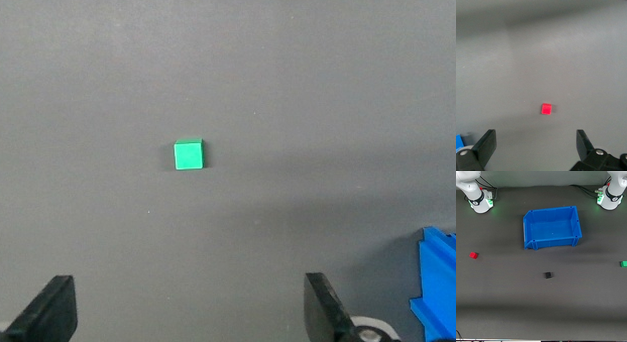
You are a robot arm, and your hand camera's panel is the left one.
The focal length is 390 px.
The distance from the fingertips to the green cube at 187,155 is 0.37 metres.
